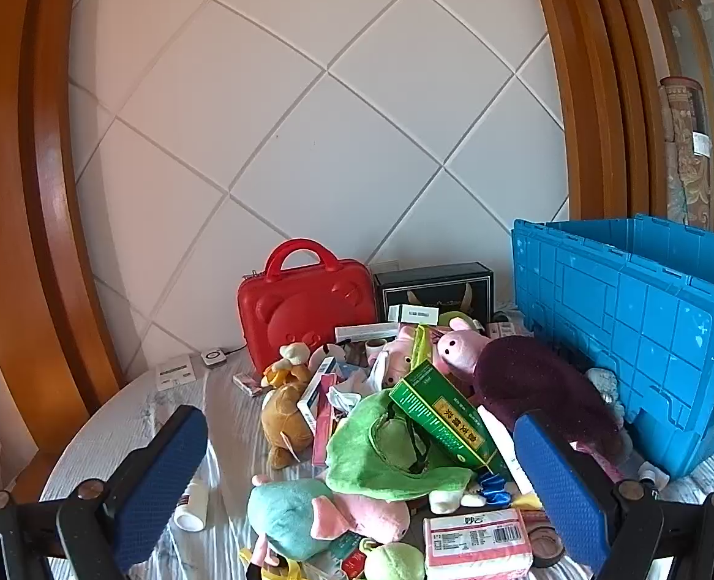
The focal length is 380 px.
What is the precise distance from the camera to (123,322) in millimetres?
944

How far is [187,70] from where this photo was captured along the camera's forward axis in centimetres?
80.4

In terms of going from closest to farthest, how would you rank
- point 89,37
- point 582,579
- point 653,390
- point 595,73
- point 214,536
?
point 582,579 → point 653,390 → point 214,536 → point 89,37 → point 595,73

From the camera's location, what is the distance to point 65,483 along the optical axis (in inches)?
19.22

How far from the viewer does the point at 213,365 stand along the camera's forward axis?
0.922 metres

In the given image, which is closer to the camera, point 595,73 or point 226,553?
point 226,553

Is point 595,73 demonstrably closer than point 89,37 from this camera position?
No

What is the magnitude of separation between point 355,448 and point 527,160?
3.370ft

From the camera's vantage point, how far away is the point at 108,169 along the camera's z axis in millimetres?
825

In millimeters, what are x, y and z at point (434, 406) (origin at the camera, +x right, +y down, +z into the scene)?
(97, 145, 448)

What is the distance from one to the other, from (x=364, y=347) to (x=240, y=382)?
0.982ft

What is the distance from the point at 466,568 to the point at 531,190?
1091 mm

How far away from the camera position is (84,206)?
2.731ft

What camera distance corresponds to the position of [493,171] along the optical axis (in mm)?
1048

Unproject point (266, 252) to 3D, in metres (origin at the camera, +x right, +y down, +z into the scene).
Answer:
(-0.241, -0.101, 0.986)

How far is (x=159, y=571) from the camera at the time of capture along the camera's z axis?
0.345m

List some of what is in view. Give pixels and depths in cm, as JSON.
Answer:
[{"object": "red case", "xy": [305, 308], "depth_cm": 77.3}, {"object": "blue crate", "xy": [659, 329], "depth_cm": 35.3}, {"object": "white bottle", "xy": [192, 507], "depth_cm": 42.9}, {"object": "pink packet", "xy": [477, 553], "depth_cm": 31.5}, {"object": "green plush", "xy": [390, 458], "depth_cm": 42.7}, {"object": "green medicine box", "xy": [445, 418], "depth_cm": 44.1}]

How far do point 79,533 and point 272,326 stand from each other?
73.1cm
